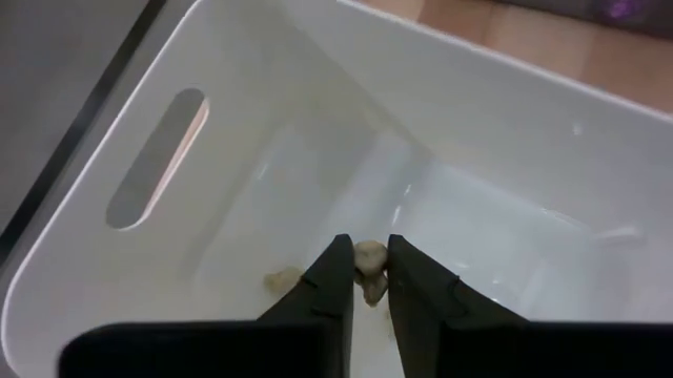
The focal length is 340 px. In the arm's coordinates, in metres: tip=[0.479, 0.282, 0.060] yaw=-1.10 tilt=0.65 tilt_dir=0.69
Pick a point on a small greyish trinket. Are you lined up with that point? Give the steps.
Small greyish trinket: pixel (367, 260)
Where the gripper would land if lowered straight down: (380, 262)
Offset right in the image: about 0.000 m
Offset up in the image: about -0.004 m
Image right, in the arm's axes = (cos(yaw), sin(yaw)) = (cos(-1.10), sin(-1.10)) = (0.454, -0.891)
Image up, in the arm's axes = (-sin(yaw), cos(yaw)) = (0.891, 0.454)
Move = offset right * image right + offset up * image up = 0.000 * (0.454, -0.891) + (-0.004) * (0.891, 0.454) = (-0.004, -0.002) m
New position = tip + move = (0.479, 0.282) + (-0.004, -0.002) = (0.475, 0.280) m
Length of the move = sqrt((-0.004)^2 + (-0.002)^2) = 0.004 m
Lined up (within 0.02 m)? 0.004 < 0.02, so yes
